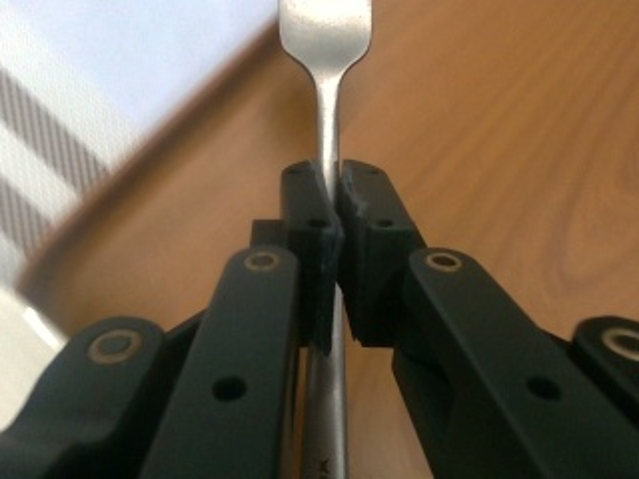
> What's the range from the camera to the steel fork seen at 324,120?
It's about 0.112 m away.
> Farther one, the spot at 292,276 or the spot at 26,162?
My answer is the spot at 26,162.
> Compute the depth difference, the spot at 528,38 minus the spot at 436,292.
It's 0.086 m farther away.
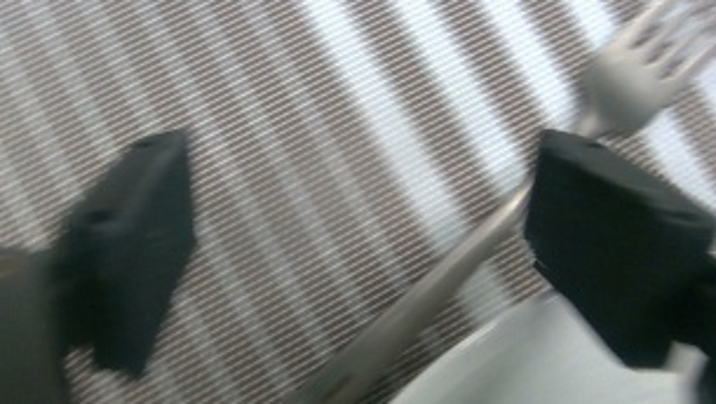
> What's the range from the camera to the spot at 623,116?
It's about 0.144 m away.
